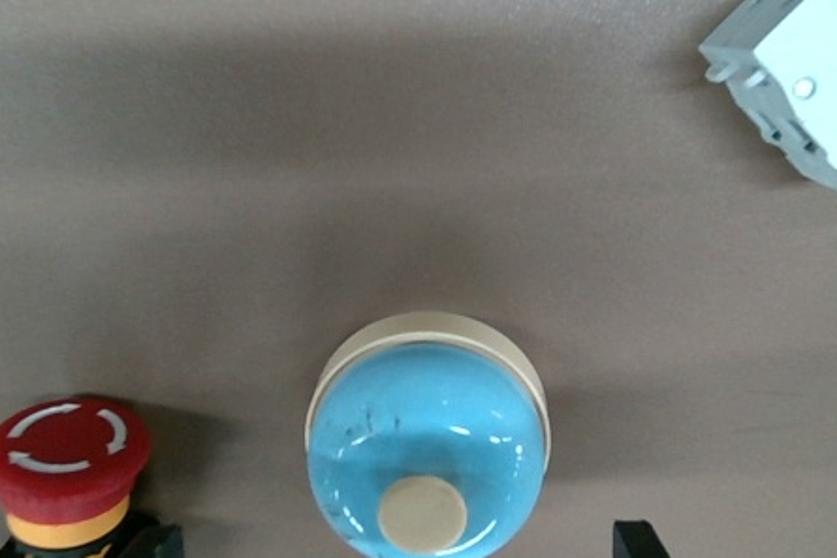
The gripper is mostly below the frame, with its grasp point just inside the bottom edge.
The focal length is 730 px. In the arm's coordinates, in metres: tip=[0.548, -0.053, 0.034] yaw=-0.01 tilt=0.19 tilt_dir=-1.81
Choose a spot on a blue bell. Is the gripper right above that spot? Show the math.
Blue bell: pixel (426, 442)
Going straight down, the gripper lands at: (398, 536)
Gap right in the picture ~ 0.006 m
Gap up in the picture ~ 0.020 m
Picture right, in the arm's axes = (cos(yaw), sin(yaw)) = (cos(-0.01), sin(-0.01)) = (1.000, -0.010)
Picture up, in the arm's axes = (-sin(yaw), cos(yaw)) = (0.010, 1.000)
Move = gap right * picture right + gap up * picture up = 0.006 * (1.000, -0.010) + 0.020 * (0.010, 1.000) = (0.006, 0.020) m
Goal = tip + move = (0.548, -0.053) + (0.006, 0.020) = (0.554, -0.033) m
Distance to move = sqrt(0.006**2 + 0.020**2) = 0.021 m
Lined up (within 0.02 m)? 0.021 >= 0.02, so no
